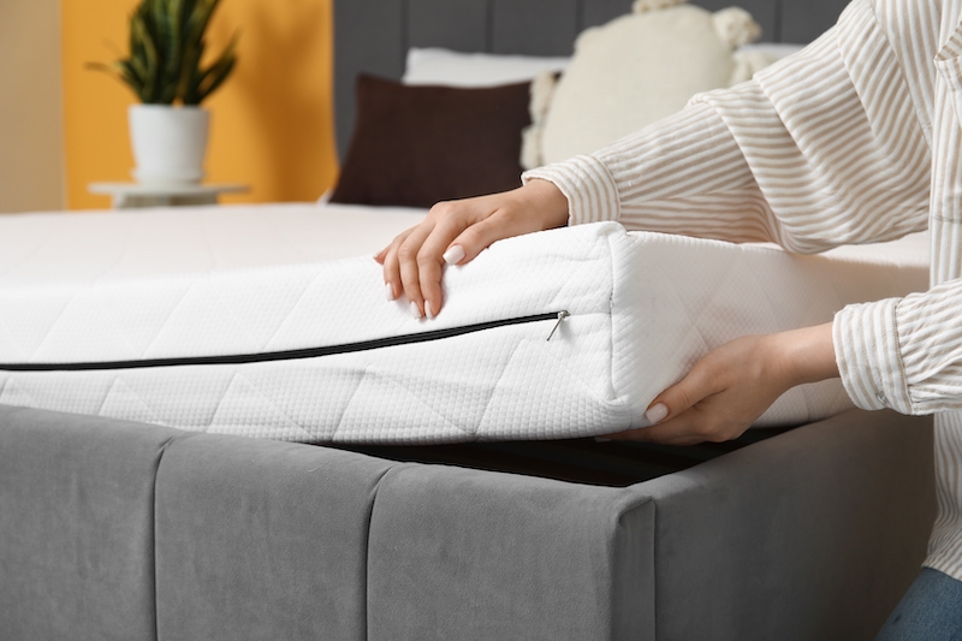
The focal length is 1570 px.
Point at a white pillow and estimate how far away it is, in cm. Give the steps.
Position in the image: (475, 67)
Endpoints: (405, 69), (566, 65)
Apparent span = √((566 - 405)² + (69 - 65)²) = 161 px
Real span ≈ 36.0 cm
Depth = focal length × real span / apparent span = 1570 × 36.0 / 161 = 351.1 cm
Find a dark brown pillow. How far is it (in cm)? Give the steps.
Position in the image: (432, 142)
Endpoints: (345, 159), (528, 123)
Apparent span = √((528 - 345)² + (159 - 123)²) = 187 px
Real span ≈ 38.1 cm
Depth = focal length × real span / apparent span = 1570 × 38.1 / 187 = 319.9 cm
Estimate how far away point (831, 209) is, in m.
1.841
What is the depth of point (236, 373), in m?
1.790
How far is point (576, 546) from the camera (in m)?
1.536
